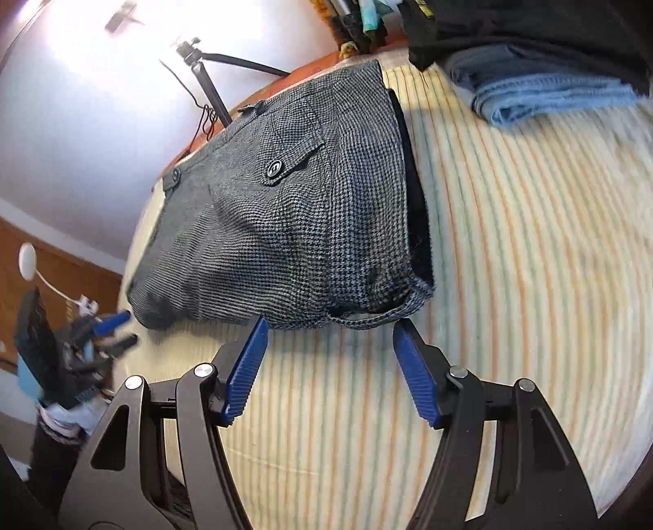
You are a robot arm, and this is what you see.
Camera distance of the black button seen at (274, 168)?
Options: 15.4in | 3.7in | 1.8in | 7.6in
7.6in
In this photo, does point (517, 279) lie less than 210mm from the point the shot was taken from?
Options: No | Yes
Yes
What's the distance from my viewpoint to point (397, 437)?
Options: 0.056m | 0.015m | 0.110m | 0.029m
0.110m
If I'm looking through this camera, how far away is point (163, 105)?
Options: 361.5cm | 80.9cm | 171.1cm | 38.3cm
38.3cm
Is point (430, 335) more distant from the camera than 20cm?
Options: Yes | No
No
